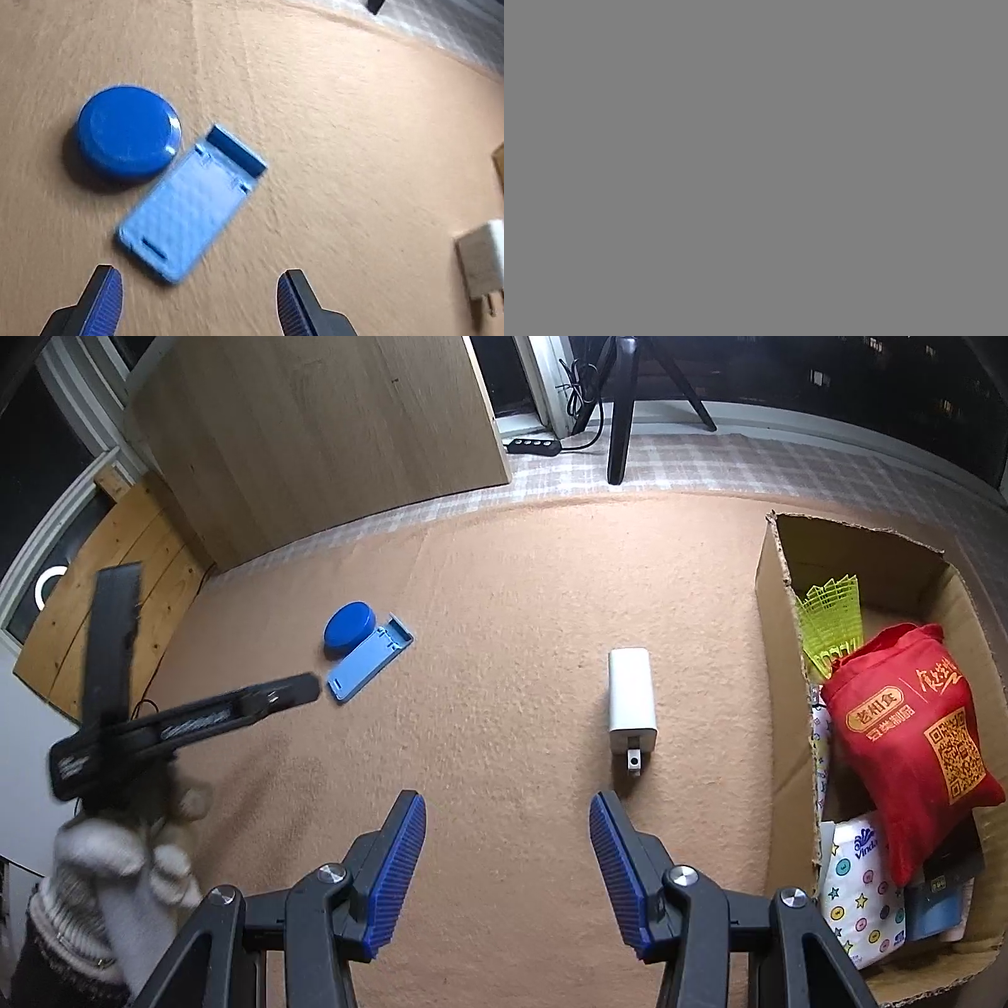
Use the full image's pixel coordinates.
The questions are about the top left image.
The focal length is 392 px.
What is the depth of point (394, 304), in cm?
18.7
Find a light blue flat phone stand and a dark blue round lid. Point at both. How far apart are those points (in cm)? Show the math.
Light blue flat phone stand: at (192, 210), depth ≈ 17.4 cm
Dark blue round lid: at (128, 142), depth ≈ 17.0 cm
Difference across the image ≈ 4.1 cm
Depth difference = 17.4 − 17.0 = 0.4 cm
Straight-line distance = √(difference across the image² + depth difference²) = √(4.1² + 0.4²) = 4.1 cm
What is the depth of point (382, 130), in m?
0.241
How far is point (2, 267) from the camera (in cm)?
14.4
